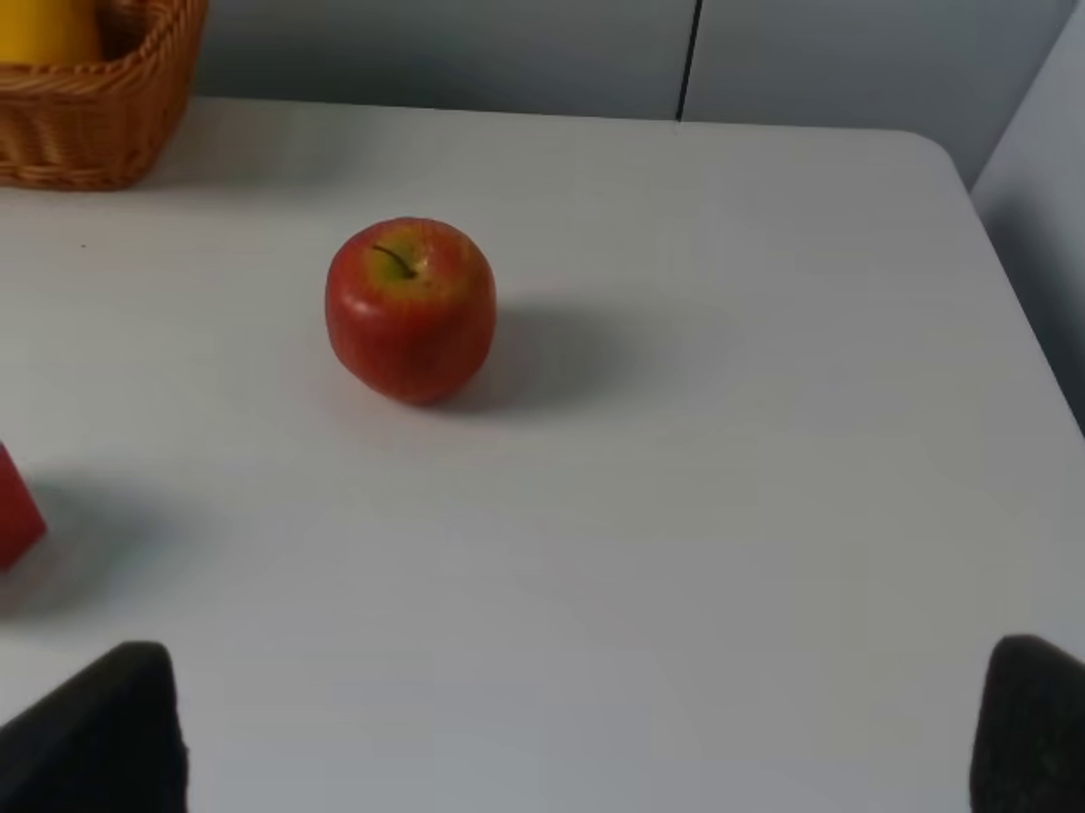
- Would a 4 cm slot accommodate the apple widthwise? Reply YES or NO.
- NO
